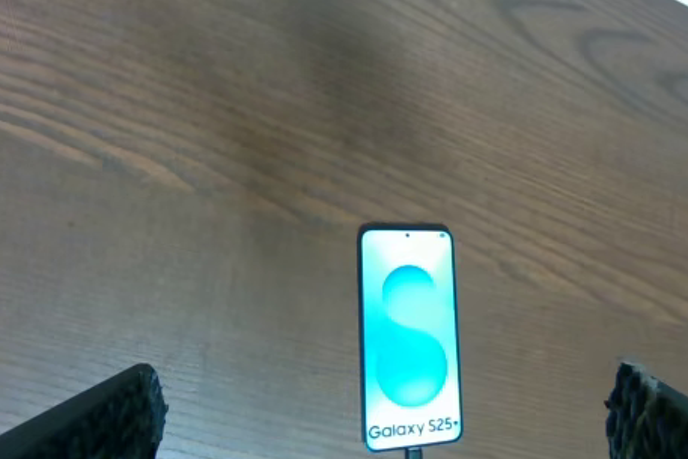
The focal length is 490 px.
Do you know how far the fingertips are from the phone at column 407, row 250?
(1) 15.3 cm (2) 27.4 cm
(2) 27.4 cm
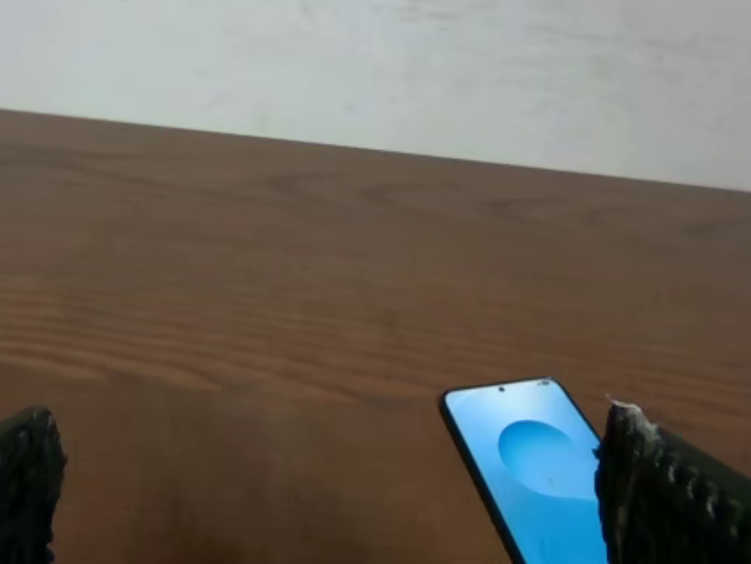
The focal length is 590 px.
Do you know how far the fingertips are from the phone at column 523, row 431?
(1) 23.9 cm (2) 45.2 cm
(1) 23.9 cm
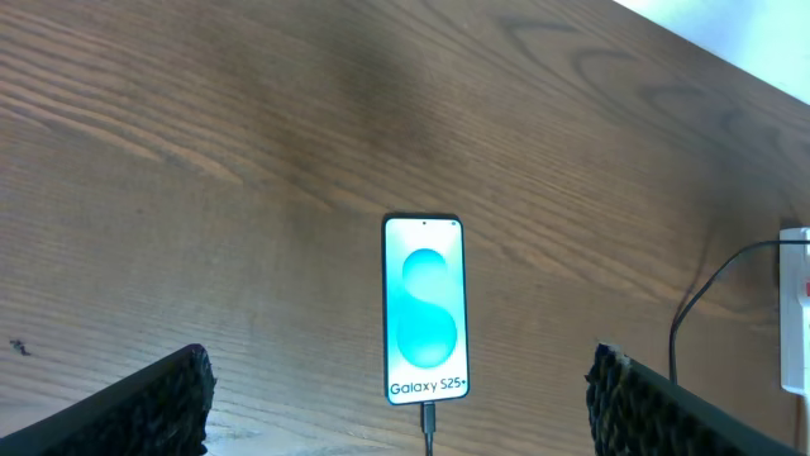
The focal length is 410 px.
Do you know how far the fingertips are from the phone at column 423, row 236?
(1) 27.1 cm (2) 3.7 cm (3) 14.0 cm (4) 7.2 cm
(1) 27.1 cm
